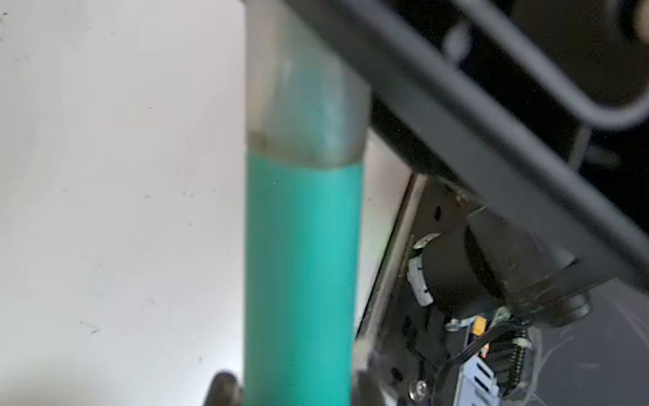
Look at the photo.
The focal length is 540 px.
The surface at column 23, row 189 or the surface at column 450, row 269: which one is farther away from the camera?

the surface at column 450, row 269

Depth to the surface at column 164, row 164, please.

37 centimetres

Distance, the surface at column 164, row 164 to the surface at column 554, row 341?

38 centimetres

Is the distance from the camera to the surface at column 554, row 341 smaller than the distance from the camera to the surface at column 521, row 294? Answer yes or no.

no

depth from camera for the surface at column 160, row 303

34 centimetres

Give me the range from the camera to the surface at column 123, row 81.

37 centimetres

